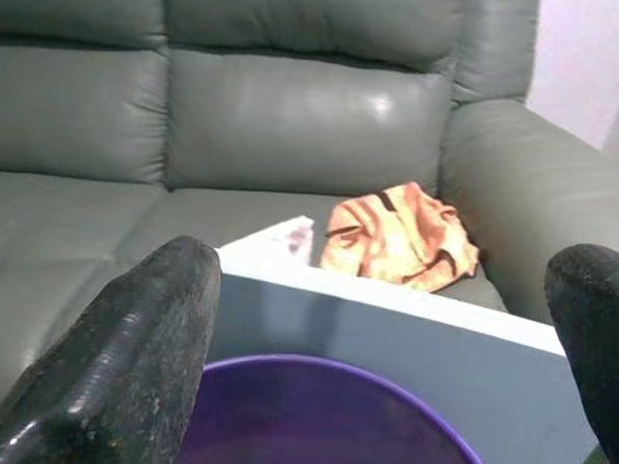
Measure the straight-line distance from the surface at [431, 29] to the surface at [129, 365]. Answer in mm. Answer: 936 millimetres.
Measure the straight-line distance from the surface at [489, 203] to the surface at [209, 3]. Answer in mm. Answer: 584 millimetres.
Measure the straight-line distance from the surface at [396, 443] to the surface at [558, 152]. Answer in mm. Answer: 605 millimetres.
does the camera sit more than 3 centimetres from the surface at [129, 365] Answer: Yes.
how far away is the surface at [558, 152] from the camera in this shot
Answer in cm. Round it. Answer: 78 centimetres.
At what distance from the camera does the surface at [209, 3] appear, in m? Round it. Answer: 0.89 metres.
